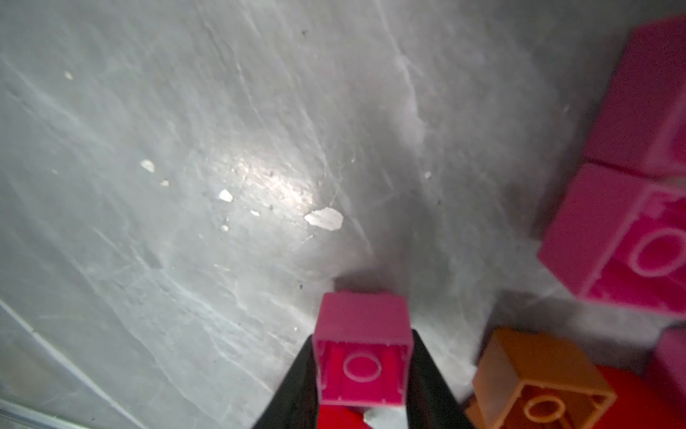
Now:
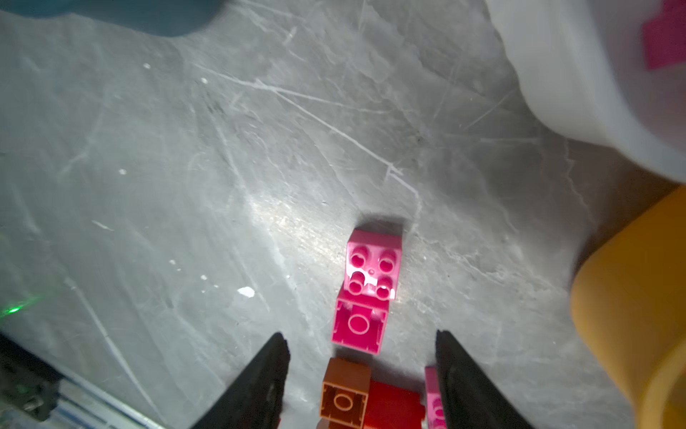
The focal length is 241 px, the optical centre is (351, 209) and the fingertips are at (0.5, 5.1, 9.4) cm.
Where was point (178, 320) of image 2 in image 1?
[172, 292]
